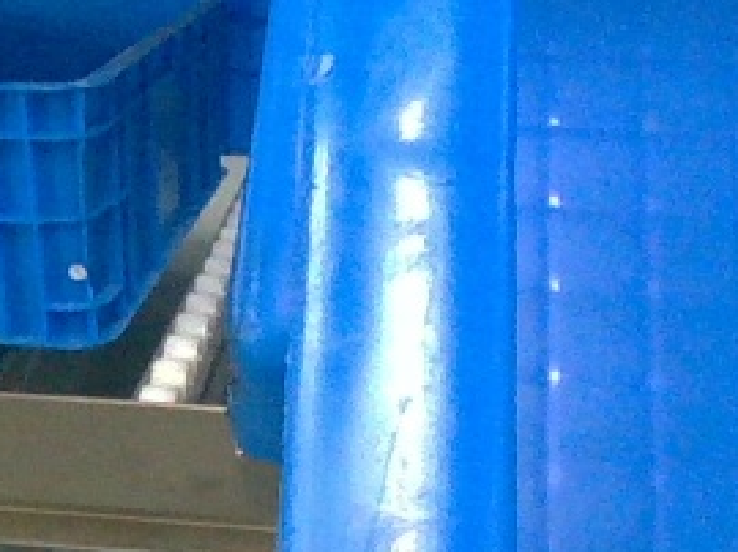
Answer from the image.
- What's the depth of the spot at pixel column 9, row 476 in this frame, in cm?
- Somewhere near 63.1 centimetres.
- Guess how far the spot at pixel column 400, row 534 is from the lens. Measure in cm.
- 7.0 centimetres, roughly.
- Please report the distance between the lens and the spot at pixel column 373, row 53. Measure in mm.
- Close to 86 millimetres.
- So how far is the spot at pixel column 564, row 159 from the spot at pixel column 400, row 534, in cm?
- About 19.8 centimetres, straight-line.
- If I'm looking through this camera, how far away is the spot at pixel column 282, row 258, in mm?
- It's roughly 83 millimetres from the lens.
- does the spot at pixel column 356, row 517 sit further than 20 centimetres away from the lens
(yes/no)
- No
